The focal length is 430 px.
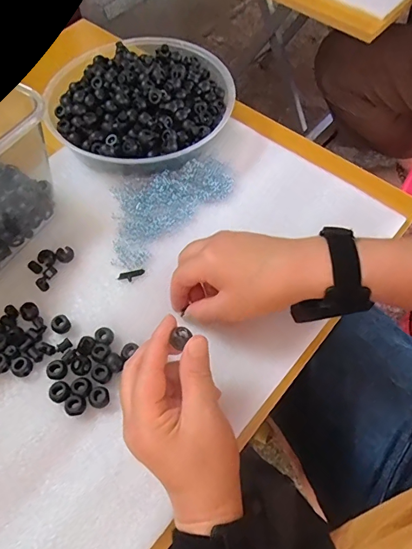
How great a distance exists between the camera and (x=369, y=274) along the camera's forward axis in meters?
0.33

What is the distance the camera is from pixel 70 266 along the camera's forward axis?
43.7 centimetres

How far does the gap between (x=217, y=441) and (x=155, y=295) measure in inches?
6.57

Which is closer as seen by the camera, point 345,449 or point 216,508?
point 216,508

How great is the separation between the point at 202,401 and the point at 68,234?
0.817 feet

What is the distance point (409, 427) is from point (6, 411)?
0.37 m

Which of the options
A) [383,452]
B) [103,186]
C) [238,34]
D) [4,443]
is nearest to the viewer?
[4,443]

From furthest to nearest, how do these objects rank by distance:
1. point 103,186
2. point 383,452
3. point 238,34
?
point 238,34
point 103,186
point 383,452

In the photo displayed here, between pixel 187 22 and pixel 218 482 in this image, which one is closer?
pixel 218 482

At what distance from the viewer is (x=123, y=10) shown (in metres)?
1.46

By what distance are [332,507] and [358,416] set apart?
0.371 feet

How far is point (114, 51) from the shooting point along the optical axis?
0.56 m

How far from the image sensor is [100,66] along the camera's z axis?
533mm

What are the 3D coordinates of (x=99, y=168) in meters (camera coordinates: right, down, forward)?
(-0.125, -0.125, 0.500)

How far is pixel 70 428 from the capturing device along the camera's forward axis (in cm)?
36.1

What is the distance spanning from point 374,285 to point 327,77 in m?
0.62

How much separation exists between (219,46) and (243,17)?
0.13 meters

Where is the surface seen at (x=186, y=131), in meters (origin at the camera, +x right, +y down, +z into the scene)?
(-0.022, -0.162, 0.483)

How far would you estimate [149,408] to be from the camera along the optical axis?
29.4 centimetres

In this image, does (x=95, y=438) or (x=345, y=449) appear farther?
(x=345, y=449)

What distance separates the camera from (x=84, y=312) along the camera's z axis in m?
0.41

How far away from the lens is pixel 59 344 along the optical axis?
15.55 inches

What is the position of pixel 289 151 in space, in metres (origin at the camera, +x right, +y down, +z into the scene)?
(0.100, -0.147, 0.508)
